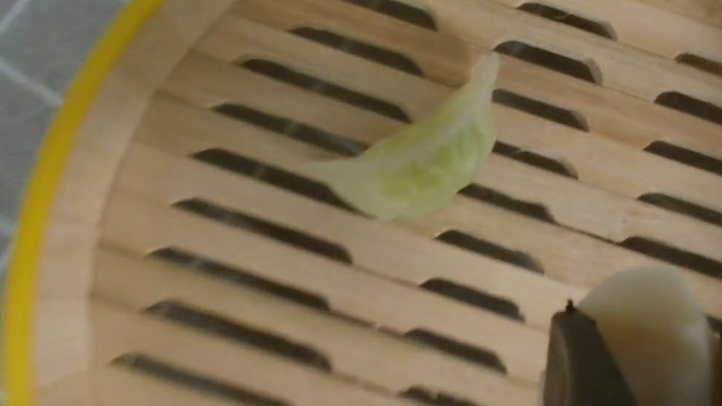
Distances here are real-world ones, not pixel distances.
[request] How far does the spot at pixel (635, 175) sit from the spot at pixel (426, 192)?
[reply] That's roughly 2.6 inches.
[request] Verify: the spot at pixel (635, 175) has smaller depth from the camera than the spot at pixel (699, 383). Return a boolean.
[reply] False
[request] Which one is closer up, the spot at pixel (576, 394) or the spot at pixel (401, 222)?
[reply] That would be the spot at pixel (576, 394).
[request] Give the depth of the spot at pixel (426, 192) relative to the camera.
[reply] Estimated at 7.2 inches.
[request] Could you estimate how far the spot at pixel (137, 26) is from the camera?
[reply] I'd say 6.6 inches.
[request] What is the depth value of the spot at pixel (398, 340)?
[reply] About 7.3 inches from the camera.
